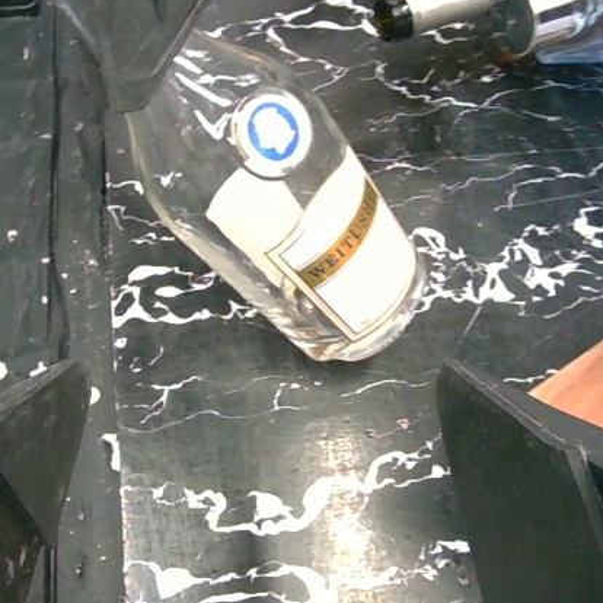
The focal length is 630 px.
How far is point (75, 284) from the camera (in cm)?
39.4
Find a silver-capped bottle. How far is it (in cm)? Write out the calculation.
Location: (261, 191)
Edge pixels: (212, 267), (343, 136)
Size in the image = sqrt((343 - 212)^2 + (267 - 136)^2) = 185 px
Real size ≈ 8.1 cm
Distance from the camera = focal length * real size / size in the image = 630 * 8.1 / 185 = 27.6 cm
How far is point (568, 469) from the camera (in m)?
0.08
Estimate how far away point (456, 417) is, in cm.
13.3
